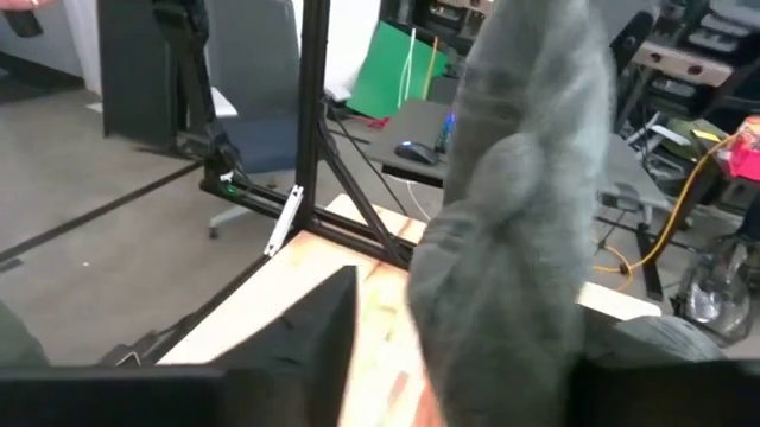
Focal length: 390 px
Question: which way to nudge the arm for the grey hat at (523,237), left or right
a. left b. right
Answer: b.

